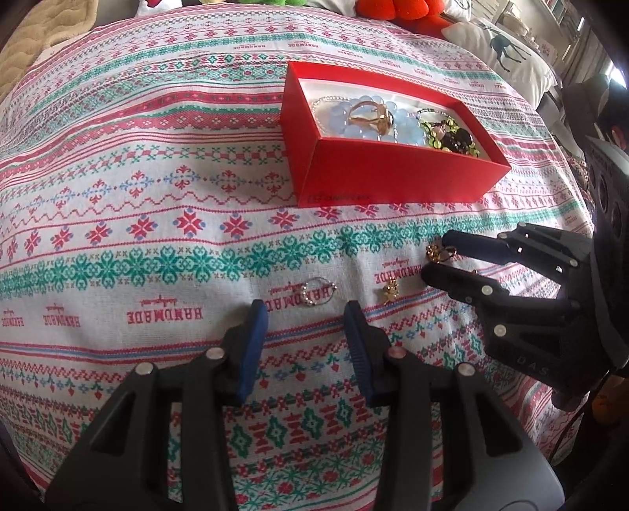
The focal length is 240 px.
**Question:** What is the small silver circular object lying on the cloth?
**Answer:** A ring

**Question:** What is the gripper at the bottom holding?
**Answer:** The gripper at the bottom is open and isn't holding anything.

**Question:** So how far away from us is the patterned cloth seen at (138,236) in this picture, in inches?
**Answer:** 4.1 in

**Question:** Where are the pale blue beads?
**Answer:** The pale blue beads are in the red box.

